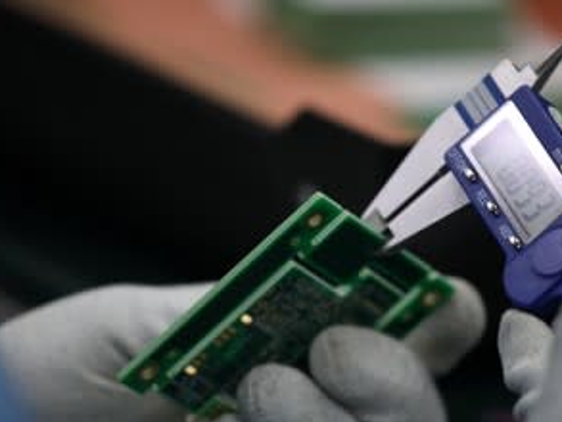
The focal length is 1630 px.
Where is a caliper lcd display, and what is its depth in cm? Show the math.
Location: (518, 173)
Edges: (490, 119), (547, 225)
Size in pixels = √((547 − 490)² + (225 − 119)²) = 120 px
True size ≈ 3.6 cm
Distance from the camera = focal length × true size / size in pixels = 1630 × 3.6 / 120 = 48.9 cm
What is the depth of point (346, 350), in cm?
54.7
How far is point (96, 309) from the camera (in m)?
0.59
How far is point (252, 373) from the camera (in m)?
0.54
